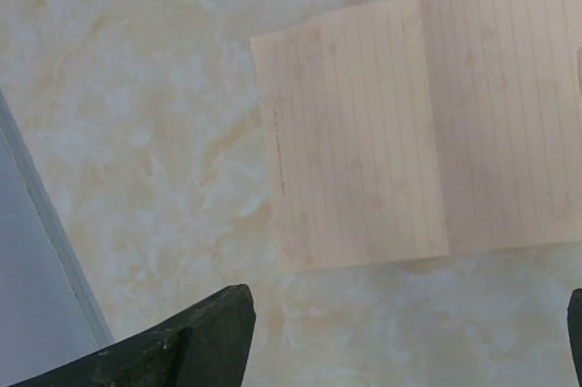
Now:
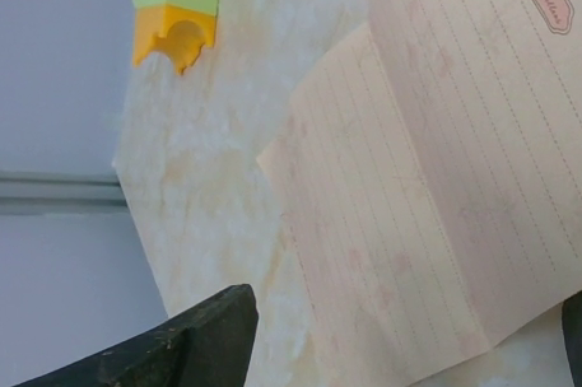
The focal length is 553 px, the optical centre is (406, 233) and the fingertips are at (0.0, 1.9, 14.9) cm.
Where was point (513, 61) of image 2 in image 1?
[555, 113]
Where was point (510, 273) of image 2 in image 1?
[496, 220]
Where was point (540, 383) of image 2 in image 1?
[479, 281]
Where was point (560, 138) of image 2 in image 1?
[569, 167]
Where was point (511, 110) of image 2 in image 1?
[543, 139]
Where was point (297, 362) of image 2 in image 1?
[243, 220]
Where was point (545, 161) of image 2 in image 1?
[554, 173]
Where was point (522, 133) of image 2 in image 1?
[546, 153]
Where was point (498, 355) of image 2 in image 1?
[453, 258]
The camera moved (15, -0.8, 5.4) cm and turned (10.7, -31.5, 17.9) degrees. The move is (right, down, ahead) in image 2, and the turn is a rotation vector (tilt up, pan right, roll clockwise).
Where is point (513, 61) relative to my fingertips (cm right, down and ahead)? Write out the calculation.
In image 1: (555, 113)
Lens distortion: small
Without the rotation = (555, 113) rotated by (-10.7, 31.5, -17.9) degrees = (916, 85)
Disparity in x = 916 - 513 = 403 px
Pixels from centre = 916 - 406 = 510 px
Depth = (focal length · move right - pixels from centre · move ahead) / disparity = (553 · 15 - 510 · 5.4) / 403 = (8295 - 2754) / 403 = 5541 / 403 = 13.7 cm
Right of the camera = (x - centre x) · depth / focal length = (513 - 406) · 13.7 / 553 = 2.7 cm
Down from the camera = (y - centre y) · depth / focal length = (61 - 233) · 13.7 / 553 = -4.3 cm
From the fingertips = (right, down, depth) - fingertips = (2.7, -4.3, 13.7) - (0.0, 1.9, 14.9) = (2.7, -6.2, -1.2) cm
Between the fingers? no
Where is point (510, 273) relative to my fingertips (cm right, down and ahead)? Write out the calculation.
In image 1: (496, 220)
Lens distortion: small
Without the rotation = (496, 220) rotated by (-10.7, 31.5, -17.9) degrees = (887, 243)
Disparity in x = 887 - 510 = 377 px
Pixels from centre = 887 - 406 = 481 px
Depth = (focal length · move right - pixels from centre · move ahead) / disparity = (553 · 15 - 481 · 5.4) / 377 = (8295 - 2597.4) / 377 = 5697.6 / 377 = 15.1 cm
Right of the camera = (x - centre x) · depth / focal length = (510 - 406) · 15.1 / 553 = 2.8 cm
Down from the camera = (y - centre y) · depth / focal length = (273 - 233) · 15.1 / 553 = 1.1 cm
From the fingertips = (right, down, depth) - fingertips = (2.8, 1.1, 15.1) - (0.0, 1.9, 14.9) = (2.8, -0.8, 0.2) cm
Between the fingers? maybe
